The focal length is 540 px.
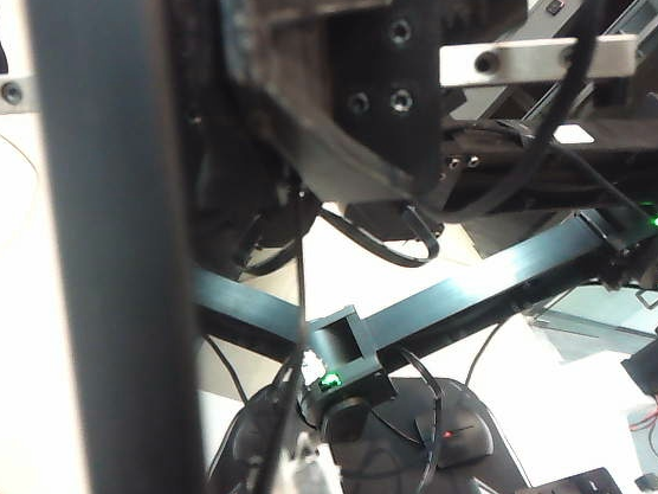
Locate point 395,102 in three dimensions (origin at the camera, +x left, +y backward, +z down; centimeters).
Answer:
(-1.6, -13.0, -3.5)

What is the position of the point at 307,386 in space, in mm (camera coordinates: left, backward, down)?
(16, -405, 105)

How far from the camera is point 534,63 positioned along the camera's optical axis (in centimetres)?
15.2

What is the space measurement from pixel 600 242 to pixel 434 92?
0.298 meters

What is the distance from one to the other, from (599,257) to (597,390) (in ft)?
1.617

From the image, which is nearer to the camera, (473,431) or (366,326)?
(366,326)

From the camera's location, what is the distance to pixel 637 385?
762 millimetres

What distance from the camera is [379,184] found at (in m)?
0.129

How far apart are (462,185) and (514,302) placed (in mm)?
149

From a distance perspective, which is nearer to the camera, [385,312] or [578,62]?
[578,62]

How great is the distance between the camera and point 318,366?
1.341ft

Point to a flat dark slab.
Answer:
(114, 251)

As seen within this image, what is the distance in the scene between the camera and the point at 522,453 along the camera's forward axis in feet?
2.214

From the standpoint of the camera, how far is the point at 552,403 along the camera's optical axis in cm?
75.5

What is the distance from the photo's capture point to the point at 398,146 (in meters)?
0.134

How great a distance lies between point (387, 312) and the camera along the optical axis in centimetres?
42.6
